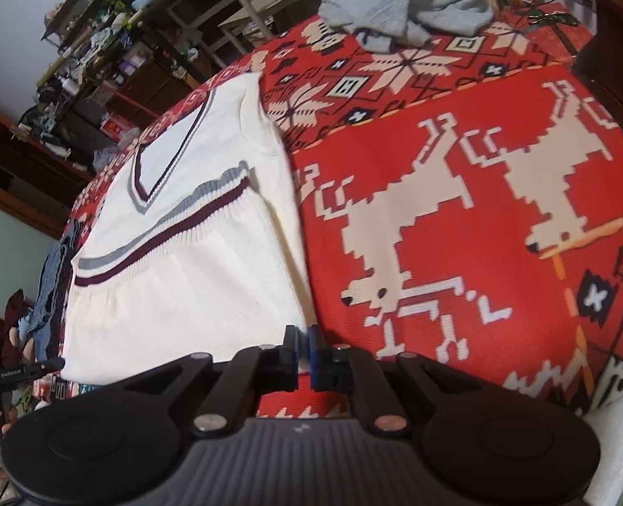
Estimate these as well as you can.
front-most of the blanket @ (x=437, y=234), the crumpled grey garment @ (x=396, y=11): blanket
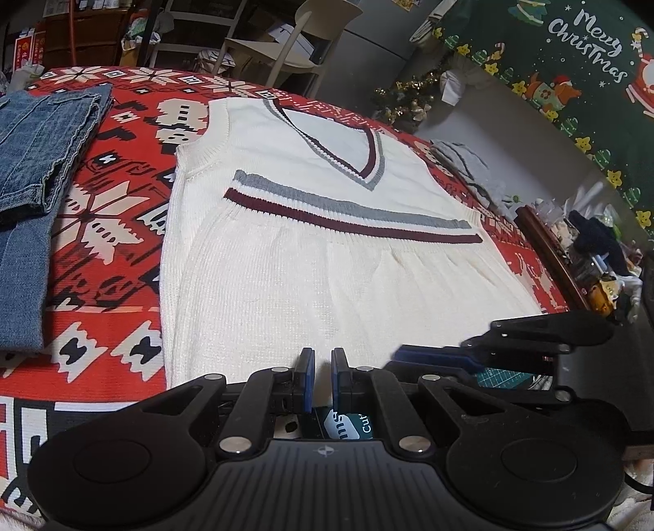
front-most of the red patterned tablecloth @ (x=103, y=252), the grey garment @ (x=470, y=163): red patterned tablecloth
